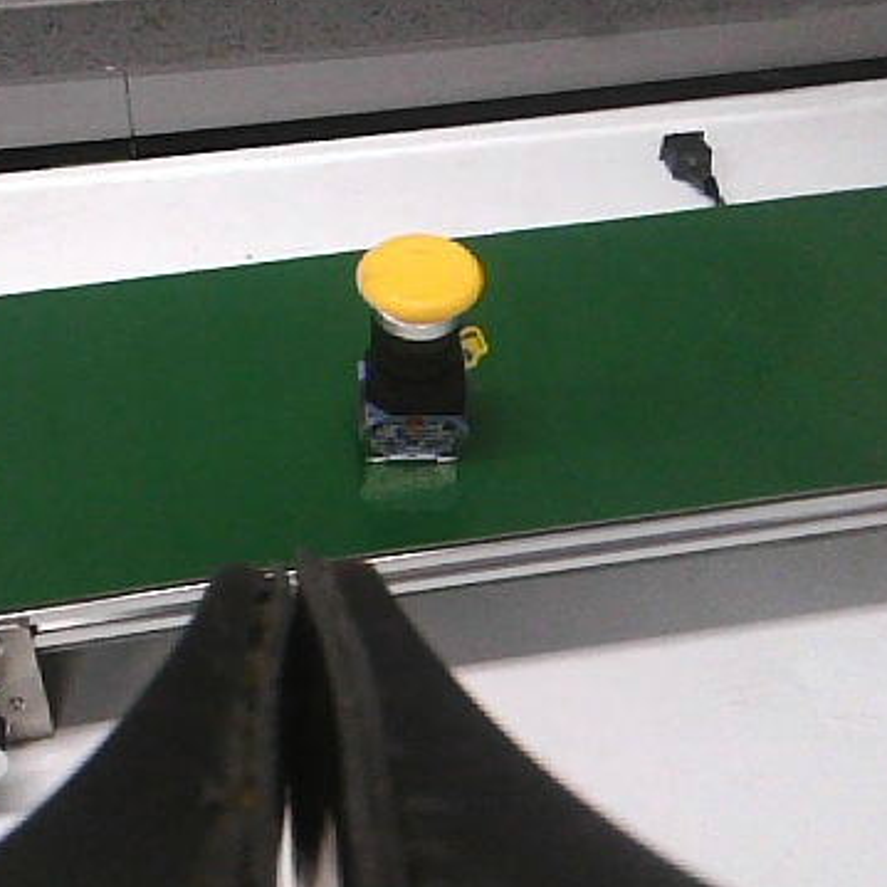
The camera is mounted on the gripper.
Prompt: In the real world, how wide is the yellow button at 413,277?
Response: roughly 4 centimetres

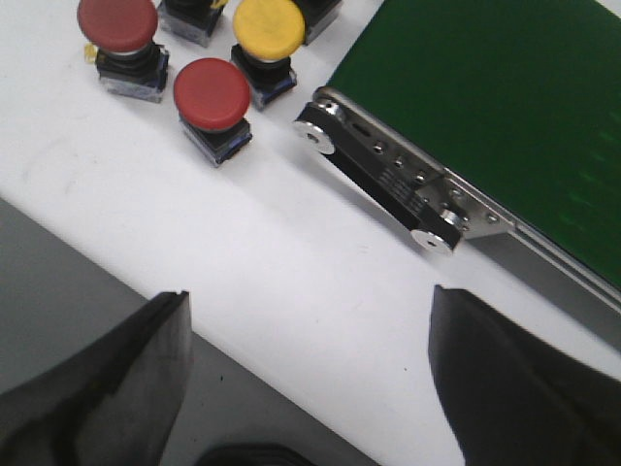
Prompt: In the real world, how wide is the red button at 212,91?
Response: roughly 4 centimetres

